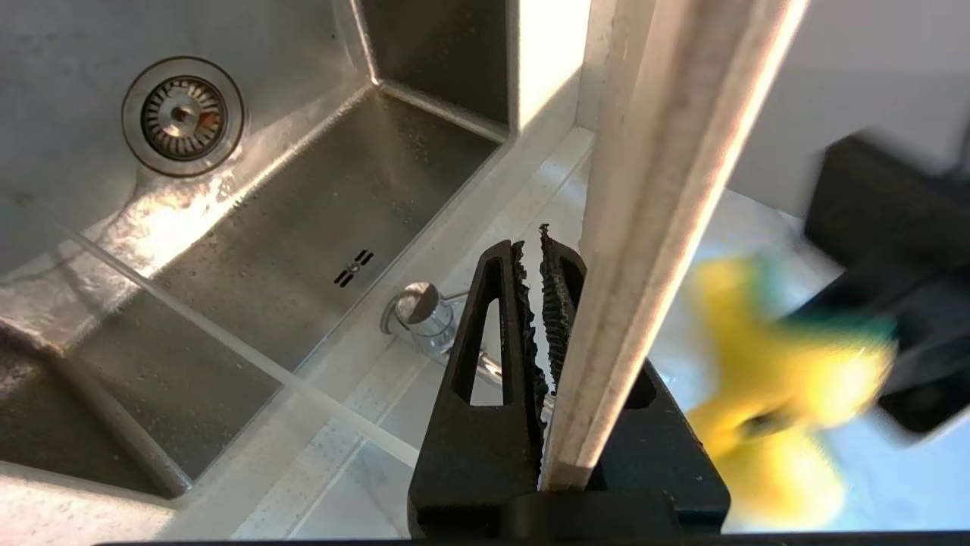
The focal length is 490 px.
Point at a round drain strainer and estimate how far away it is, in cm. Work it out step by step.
Position in the image: (183, 101)
Edges: (123, 116), (242, 116)
Span in the image = 242 − 123 = 119 px
Real span ≈ 11.1 cm
Distance from the camera = focal length × real span ÷ span in the image = 490 × 11.1 ÷ 119 = 45.7 cm
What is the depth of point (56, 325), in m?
0.451
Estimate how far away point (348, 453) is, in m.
0.512
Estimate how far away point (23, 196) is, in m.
0.388
